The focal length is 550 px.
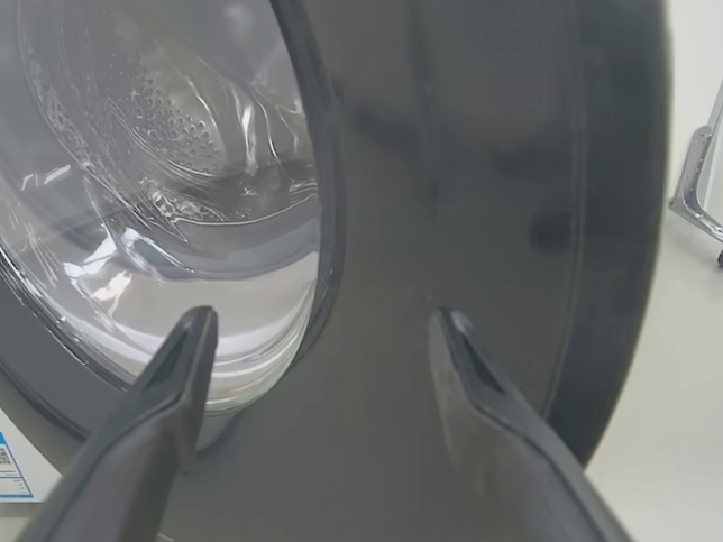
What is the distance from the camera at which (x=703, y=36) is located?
102.6cm

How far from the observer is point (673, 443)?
722mm

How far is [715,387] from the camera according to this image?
81.3cm

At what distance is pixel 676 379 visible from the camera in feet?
2.71

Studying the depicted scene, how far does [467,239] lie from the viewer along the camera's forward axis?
0.443 feet

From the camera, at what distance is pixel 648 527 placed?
2.031 feet

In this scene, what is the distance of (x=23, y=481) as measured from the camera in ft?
1.79

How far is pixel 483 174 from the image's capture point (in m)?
0.13

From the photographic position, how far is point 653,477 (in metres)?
0.68
